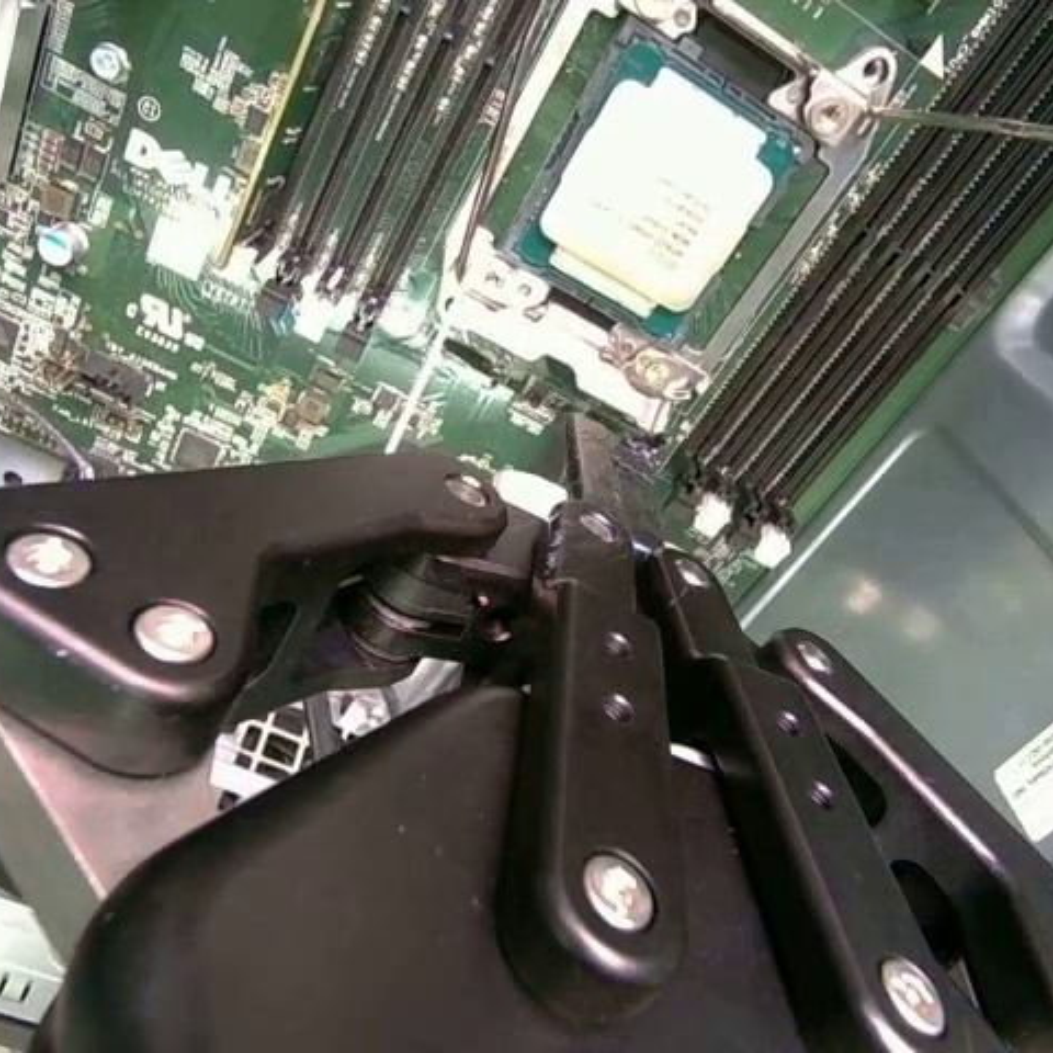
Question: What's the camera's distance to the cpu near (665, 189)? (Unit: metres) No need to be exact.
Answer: 0.20 m

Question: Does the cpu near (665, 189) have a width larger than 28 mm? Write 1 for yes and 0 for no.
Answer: 1

